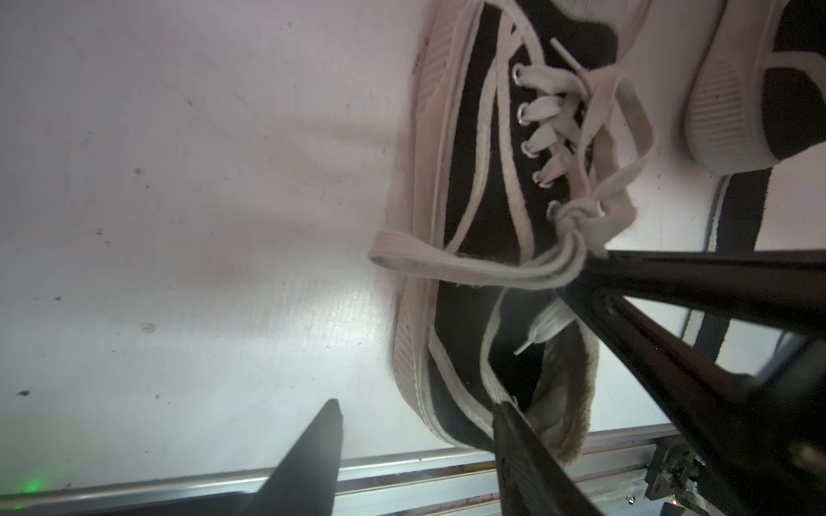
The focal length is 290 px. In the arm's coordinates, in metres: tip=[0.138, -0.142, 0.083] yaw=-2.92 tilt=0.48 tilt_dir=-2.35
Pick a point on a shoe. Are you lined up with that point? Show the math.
Shoe: at (517, 173)
Where the gripper would land: (361, 323)
Offset right in the picture ≈ 0.058 m
Offset up in the picture ≈ 0.074 m
Picture right, in the arm's axes = (cos(yaw), sin(yaw)) = (cos(-2.92), sin(-2.92)) = (-0.976, -0.220)
Picture up, in the arm's axes = (-sin(yaw), cos(yaw)) = (0.220, -0.976)
Move = offset right × picture right + offset up × picture up = 0.058 × (-0.976, -0.220) + 0.074 × (0.220, -0.976) = (-0.040, -0.085) m
New position = tip + move = (0.138, -0.142) + (-0.040, -0.085) = (0.098, -0.227) m
Length of the move = √((-0.040)² + (-0.085)²) = 0.094 m
Lined up (within 0.02 m)? 0.094 ≥ 0.02, so no
